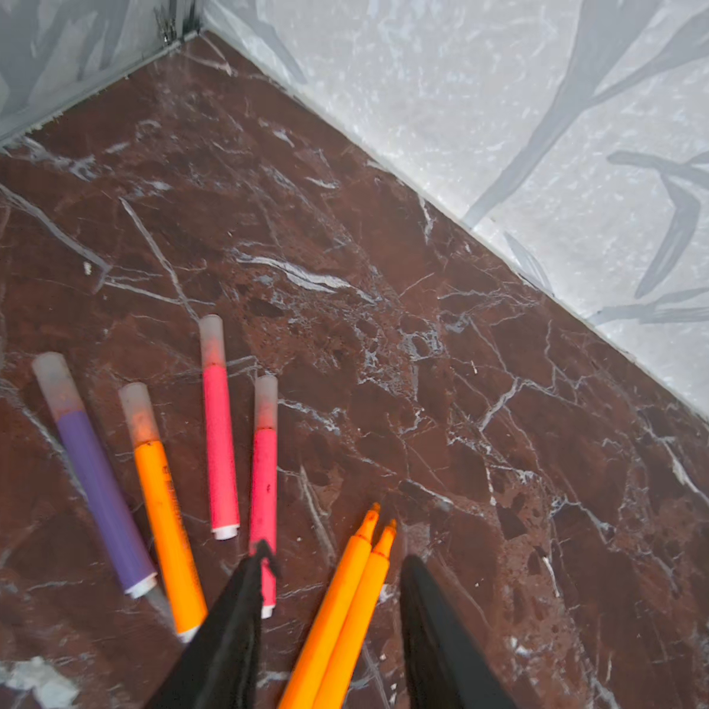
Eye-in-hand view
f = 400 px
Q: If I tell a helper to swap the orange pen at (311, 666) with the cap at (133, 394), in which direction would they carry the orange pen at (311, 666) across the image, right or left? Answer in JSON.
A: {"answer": "left"}
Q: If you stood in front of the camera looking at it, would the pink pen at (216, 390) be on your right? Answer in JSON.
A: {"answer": "yes"}
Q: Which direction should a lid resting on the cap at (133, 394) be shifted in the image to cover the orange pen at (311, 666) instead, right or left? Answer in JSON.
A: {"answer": "right"}
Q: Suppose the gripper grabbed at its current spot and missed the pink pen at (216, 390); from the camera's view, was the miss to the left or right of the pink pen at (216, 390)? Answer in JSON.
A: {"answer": "right"}
